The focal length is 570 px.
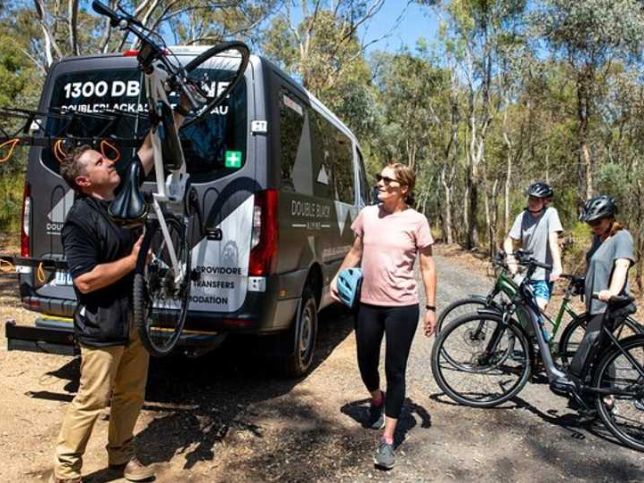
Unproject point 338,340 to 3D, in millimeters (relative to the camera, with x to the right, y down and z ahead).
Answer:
(189, 1171, 6768)

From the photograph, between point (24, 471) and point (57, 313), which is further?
point (57, 313)

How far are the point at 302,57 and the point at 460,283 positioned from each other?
527 inches

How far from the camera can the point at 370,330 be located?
376 centimetres

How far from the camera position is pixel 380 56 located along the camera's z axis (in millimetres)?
33207

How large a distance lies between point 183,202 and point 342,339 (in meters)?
3.60

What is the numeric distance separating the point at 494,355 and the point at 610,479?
1368 mm

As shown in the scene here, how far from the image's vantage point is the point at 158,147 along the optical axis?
3.49m

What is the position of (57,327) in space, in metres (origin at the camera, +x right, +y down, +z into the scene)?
(-1.82, 0.59, 3.98)

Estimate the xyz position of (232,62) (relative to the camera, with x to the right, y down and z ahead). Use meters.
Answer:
(-0.66, -1.31, 4.23)

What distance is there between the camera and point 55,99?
4.45m

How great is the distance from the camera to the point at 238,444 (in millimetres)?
3826

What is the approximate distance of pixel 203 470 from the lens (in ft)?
11.3

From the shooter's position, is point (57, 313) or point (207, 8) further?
point (207, 8)

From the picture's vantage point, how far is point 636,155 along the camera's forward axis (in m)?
13.6

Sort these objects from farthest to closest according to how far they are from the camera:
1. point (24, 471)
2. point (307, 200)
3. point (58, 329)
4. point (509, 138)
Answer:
point (509, 138) → point (307, 200) → point (58, 329) → point (24, 471)

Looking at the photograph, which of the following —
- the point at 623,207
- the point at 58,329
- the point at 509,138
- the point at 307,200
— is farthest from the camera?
the point at 509,138

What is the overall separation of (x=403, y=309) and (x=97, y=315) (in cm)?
182

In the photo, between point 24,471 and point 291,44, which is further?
point 291,44

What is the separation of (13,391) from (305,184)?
2843 millimetres

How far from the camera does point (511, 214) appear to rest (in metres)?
37.4

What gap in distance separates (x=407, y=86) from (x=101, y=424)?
1157 inches

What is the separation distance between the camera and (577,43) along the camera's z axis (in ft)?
50.5
